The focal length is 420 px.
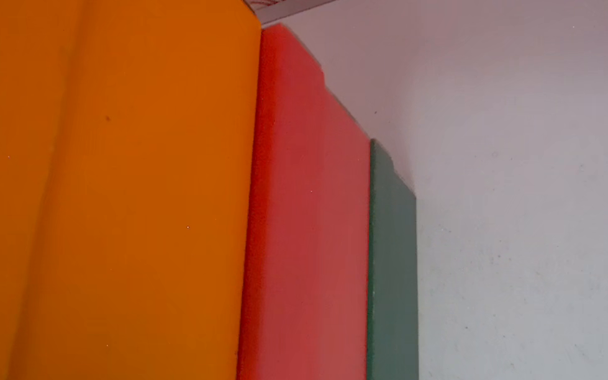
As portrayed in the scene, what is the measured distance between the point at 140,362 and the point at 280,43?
12.2cm

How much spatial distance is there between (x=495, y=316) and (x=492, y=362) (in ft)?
0.098

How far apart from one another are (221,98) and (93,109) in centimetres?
5.4

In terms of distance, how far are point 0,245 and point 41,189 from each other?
14 mm

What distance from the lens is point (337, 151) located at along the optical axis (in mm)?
213

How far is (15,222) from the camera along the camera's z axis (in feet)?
0.244

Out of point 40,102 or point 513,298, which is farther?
point 513,298

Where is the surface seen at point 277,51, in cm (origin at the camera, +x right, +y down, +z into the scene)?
(-1.2, -5.2, 16.8)

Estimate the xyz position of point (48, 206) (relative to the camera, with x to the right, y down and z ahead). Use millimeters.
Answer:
(-55, 3, 81)

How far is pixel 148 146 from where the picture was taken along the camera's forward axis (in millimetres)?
109

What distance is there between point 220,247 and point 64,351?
0.059 m

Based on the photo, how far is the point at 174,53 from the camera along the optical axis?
121 millimetres

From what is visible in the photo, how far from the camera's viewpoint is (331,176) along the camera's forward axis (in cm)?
20.5

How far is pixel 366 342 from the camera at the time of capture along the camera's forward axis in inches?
9.23

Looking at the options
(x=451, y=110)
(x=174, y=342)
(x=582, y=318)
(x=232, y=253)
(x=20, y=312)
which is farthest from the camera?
(x=451, y=110)

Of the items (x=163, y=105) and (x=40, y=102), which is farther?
(x=163, y=105)

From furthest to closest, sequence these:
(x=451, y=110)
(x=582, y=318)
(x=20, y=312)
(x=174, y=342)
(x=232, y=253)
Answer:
(x=451, y=110), (x=582, y=318), (x=232, y=253), (x=174, y=342), (x=20, y=312)

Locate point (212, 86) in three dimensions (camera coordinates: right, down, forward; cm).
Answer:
(-3.2, -3.3, 13.8)

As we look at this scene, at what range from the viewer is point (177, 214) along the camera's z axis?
0.386 feet

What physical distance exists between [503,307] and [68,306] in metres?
0.312

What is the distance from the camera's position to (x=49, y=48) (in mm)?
84

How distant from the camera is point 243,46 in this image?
0.156 m
